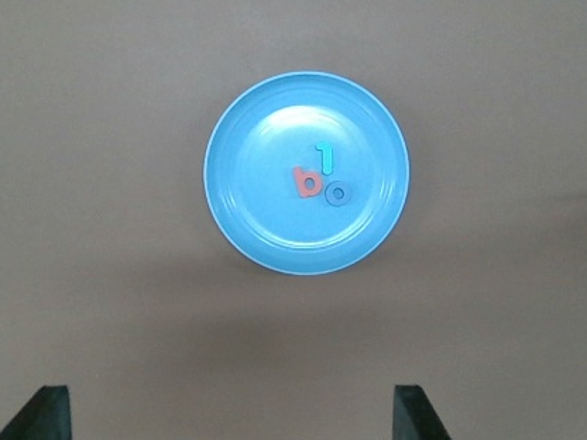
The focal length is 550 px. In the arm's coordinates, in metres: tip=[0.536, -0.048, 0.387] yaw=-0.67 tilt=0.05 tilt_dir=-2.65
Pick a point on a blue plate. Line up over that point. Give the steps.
Blue plate: pixel (306, 160)
Where the gripper would land: (265, 202)
Gap right in the picture ≈ 0.041 m
Gap up in the picture ≈ 0.042 m
Picture right, in the arm's axes = (cos(yaw), sin(yaw)) = (cos(-0.67), sin(-0.67)) = (0.784, -0.621)
Picture up, in the arm's axes = (-sin(yaw), cos(yaw)) = (0.621, 0.784)
Move = gap right * picture right + gap up * picture up = 0.041 * (0.784, -0.621) + 0.042 * (0.621, 0.784) = (0.058, 0.007) m
Target = tip + move = (0.536, -0.048) + (0.058, 0.007) = (0.594, -0.041) m
Distance to move = sqrt(0.058^2 + 0.007^2) = 0.058 m
Lined up before the move (within 0.02 m)? 0.058 >= 0.02, so no
